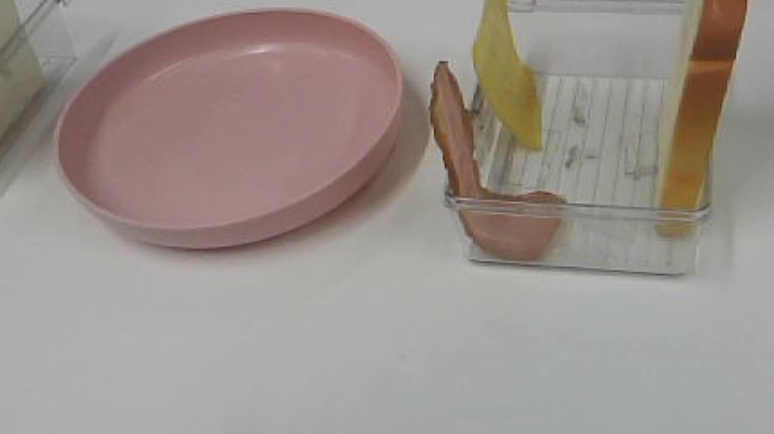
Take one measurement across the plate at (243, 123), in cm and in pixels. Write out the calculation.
Physical span ≈ 19.9 cm
Opposite edges: (62, 172), (401, 87)
Span in the image = √((401 - 62)² + (172 - 87)²) = 349 px
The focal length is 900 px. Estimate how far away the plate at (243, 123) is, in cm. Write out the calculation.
Depth = focal length · physical span / span in the image = 900 · 19.9 / 349 = 51.3 cm
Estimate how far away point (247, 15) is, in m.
0.602
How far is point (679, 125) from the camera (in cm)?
43.0
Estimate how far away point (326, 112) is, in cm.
56.8
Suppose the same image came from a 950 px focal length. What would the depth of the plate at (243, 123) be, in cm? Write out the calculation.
Depth = focal length · physical span / span in the image = 950 · 19.9 / 349 = 54.2 cm
